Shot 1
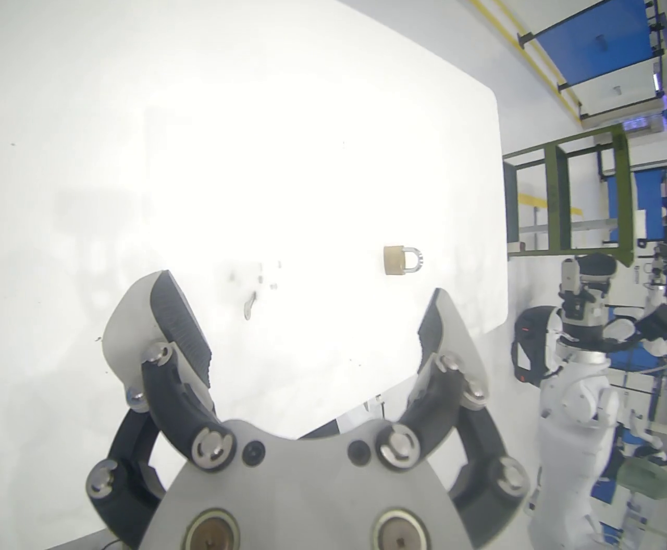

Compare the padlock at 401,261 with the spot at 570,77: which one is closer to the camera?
the padlock at 401,261
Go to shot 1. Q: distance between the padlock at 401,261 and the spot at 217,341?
approximately 10.6 inches
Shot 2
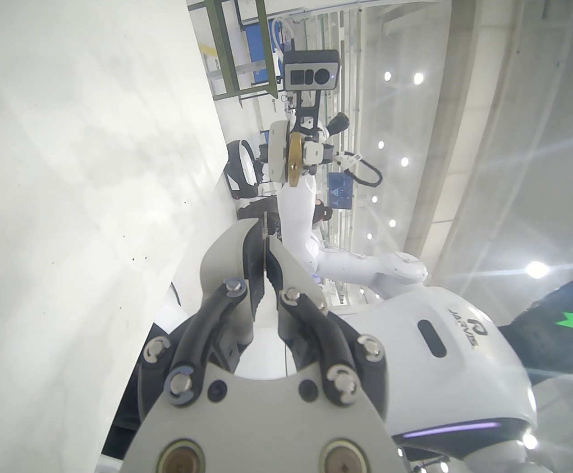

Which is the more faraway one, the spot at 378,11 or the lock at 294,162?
the spot at 378,11
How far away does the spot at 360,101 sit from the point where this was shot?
approximately 184.3 inches
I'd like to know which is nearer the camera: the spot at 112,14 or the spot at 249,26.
the spot at 112,14
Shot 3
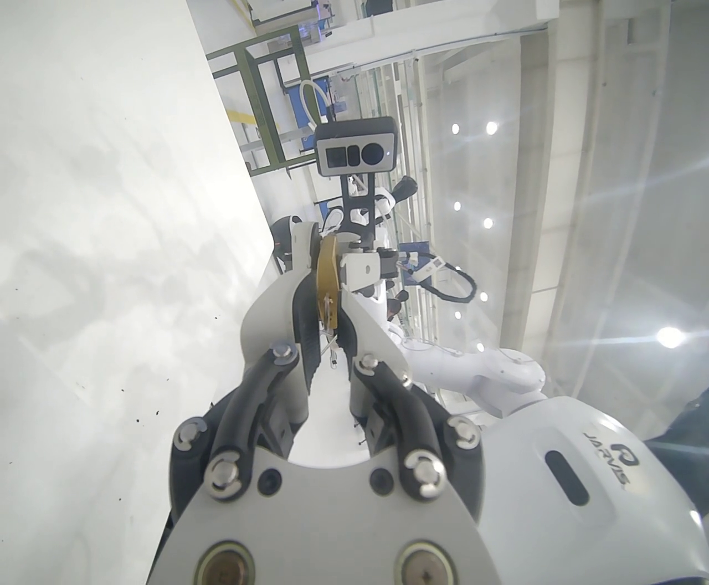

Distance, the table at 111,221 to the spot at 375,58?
approximately 202.5 inches
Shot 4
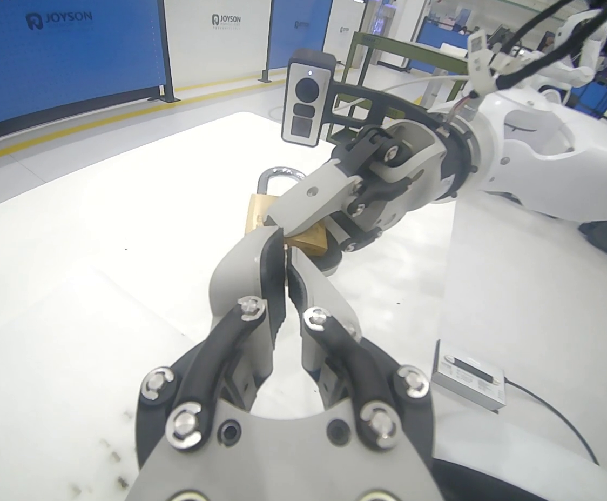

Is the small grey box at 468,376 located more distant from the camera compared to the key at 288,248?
yes
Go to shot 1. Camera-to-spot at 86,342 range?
approximately 7.9 inches
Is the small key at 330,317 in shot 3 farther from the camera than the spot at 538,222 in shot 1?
no
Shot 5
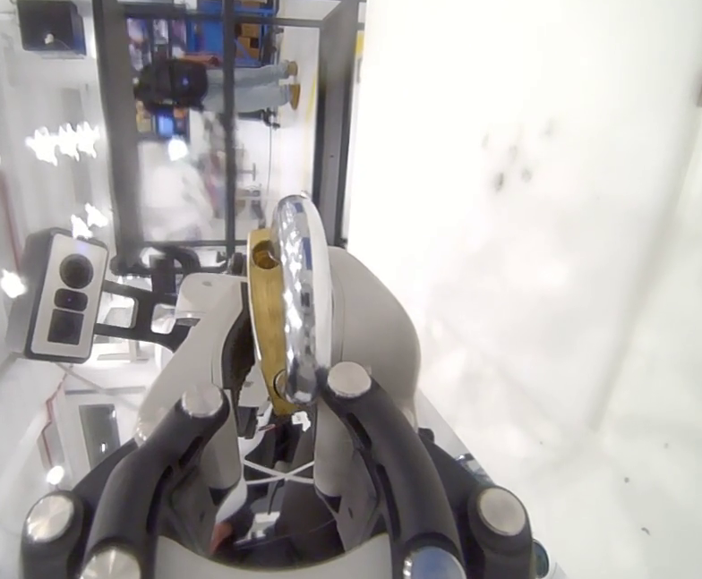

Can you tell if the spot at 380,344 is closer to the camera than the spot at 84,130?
yes
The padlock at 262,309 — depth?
approximately 4.0 inches
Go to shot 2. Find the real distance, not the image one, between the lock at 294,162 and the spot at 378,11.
approximately 231.6 inches
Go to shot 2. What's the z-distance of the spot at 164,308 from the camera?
approximately 26.2 inches
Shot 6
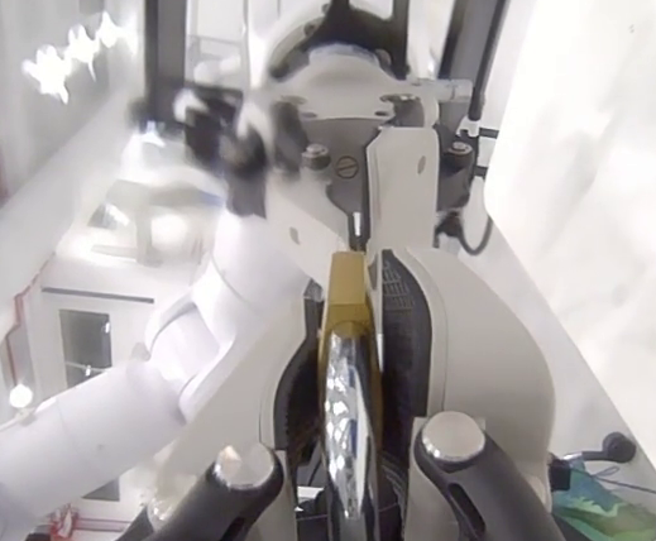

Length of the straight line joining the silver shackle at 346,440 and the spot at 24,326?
approximately 245.7 inches
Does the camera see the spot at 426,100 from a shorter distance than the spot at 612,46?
yes
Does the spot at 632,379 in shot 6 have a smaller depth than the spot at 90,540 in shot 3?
no
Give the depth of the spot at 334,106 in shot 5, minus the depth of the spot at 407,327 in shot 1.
33.2 inches
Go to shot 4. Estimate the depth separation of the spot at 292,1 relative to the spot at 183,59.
approximately 26.8 inches
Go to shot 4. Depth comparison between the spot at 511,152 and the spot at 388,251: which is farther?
the spot at 388,251
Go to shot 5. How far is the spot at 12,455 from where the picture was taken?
approximately 166.2 inches
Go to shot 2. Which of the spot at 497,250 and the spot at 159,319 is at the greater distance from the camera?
the spot at 497,250
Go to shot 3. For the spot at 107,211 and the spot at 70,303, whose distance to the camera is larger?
the spot at 107,211
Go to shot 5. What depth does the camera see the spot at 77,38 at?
approximately 124.4 inches
